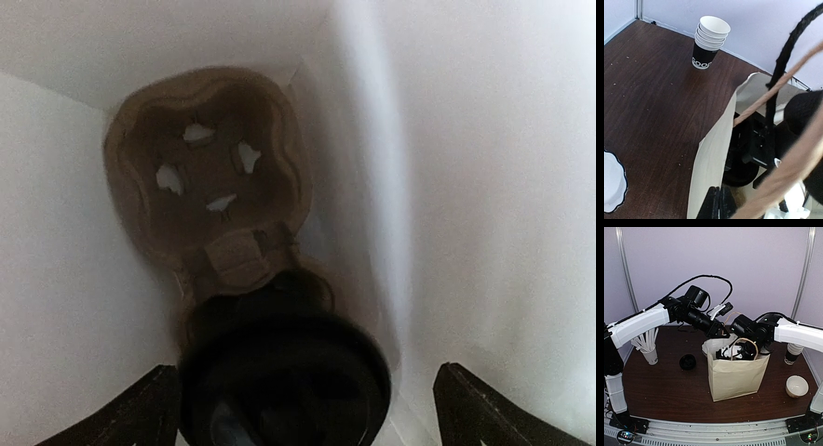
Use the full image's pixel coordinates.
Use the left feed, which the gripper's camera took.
**Estimate the distance from the camera to pixel (462, 373). I need it in centimeters. Return JSON.**
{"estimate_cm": 8.0}

**Estimate the distance from the camera to pixel (117, 421). I need it in centimeters. Return JSON.**
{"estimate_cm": 6.0}

**Estimate the distance from the camera to pixel (133, 420). I need it in centimeters. Return JSON.**
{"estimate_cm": 6.6}

**Estimate the distance from the camera to pixel (480, 383). I need it in centimeters. Return JSON.**
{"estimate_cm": 7.2}

**Estimate the distance from the camera to pixel (162, 409). I need it in centimeters. Return JSON.**
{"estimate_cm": 8.1}

**Estimate the distance from the camera to pixel (486, 395). I need it in centimeters. Return JSON.**
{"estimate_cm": 6.6}

